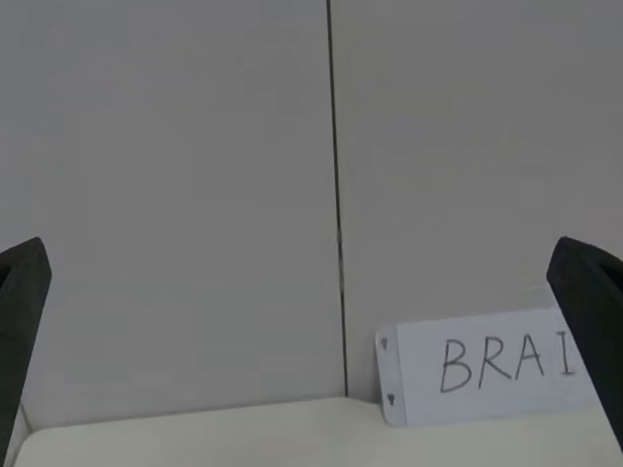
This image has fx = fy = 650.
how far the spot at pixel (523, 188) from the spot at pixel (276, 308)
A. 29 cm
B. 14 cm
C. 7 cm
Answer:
A.
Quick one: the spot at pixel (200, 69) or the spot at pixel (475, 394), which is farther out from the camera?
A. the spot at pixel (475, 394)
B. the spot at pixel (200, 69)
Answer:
A.
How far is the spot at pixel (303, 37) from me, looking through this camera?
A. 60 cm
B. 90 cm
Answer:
A.
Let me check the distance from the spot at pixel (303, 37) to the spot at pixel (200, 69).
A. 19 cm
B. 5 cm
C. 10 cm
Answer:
C.
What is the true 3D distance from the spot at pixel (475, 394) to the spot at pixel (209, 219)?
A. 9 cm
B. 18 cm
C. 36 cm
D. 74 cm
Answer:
C.
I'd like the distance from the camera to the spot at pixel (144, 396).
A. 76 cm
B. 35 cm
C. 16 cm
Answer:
A.
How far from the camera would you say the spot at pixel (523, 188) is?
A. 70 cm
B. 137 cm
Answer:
A.
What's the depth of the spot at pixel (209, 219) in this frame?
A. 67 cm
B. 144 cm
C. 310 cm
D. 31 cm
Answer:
A.
